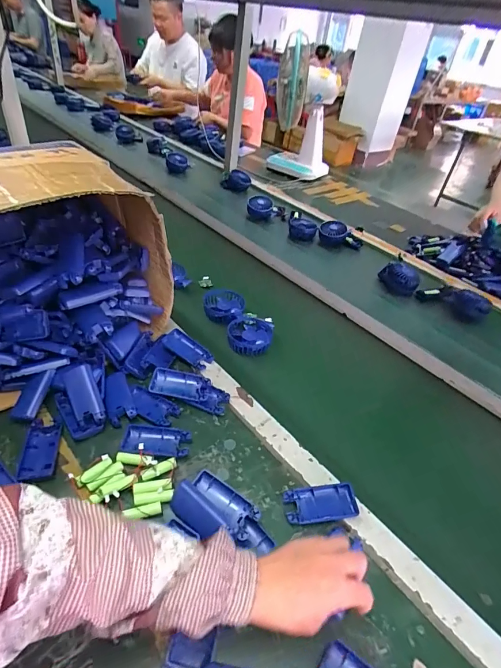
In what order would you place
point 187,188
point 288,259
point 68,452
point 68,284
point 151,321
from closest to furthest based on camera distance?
point 68,452 → point 68,284 → point 151,321 → point 288,259 → point 187,188

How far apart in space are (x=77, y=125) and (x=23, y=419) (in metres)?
1.94

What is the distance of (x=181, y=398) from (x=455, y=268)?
3.009 ft

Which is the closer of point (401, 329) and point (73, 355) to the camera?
point (73, 355)

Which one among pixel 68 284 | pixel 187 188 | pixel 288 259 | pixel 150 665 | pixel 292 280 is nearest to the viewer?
pixel 150 665

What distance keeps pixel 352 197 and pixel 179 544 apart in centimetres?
146.7

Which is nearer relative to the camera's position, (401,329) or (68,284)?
(68,284)

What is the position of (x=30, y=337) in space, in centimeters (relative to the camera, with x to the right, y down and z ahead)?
(-34.2, 0.6, 58.3)

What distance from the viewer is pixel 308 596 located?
1.110ft

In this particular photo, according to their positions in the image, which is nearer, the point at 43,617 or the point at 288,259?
the point at 43,617

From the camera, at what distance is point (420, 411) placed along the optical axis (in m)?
0.79

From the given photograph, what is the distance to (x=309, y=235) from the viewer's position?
1.15 m

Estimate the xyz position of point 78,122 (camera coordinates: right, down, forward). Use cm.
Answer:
(-88.7, -109.2, 194.1)

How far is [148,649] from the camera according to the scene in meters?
0.38

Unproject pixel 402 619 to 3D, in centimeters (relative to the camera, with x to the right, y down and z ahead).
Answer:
(16.9, 31.8, 41.9)

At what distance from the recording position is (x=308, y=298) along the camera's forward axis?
3.108 ft

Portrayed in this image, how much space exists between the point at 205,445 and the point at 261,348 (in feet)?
0.76

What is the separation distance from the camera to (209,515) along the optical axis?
461 mm

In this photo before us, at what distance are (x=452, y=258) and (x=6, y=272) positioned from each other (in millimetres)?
1115

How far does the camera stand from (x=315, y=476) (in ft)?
1.77

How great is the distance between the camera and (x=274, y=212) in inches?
49.11

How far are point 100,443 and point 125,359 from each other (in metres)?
0.14

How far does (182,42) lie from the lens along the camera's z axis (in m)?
2.23
